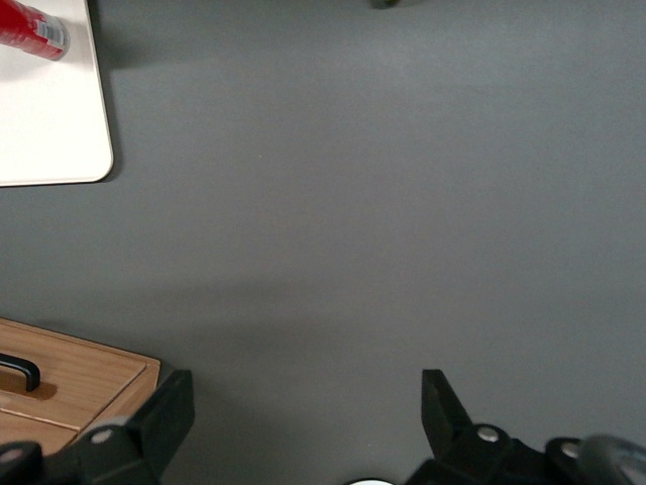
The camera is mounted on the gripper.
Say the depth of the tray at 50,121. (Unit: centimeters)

49.9 centimeters

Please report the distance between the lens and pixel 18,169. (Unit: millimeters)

513 millimeters

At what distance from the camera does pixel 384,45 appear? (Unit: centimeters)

47.5 centimeters

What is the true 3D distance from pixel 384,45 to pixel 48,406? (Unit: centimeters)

56.9 centimeters

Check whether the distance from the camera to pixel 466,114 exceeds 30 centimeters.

yes

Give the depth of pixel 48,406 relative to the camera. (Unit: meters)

0.426 meters

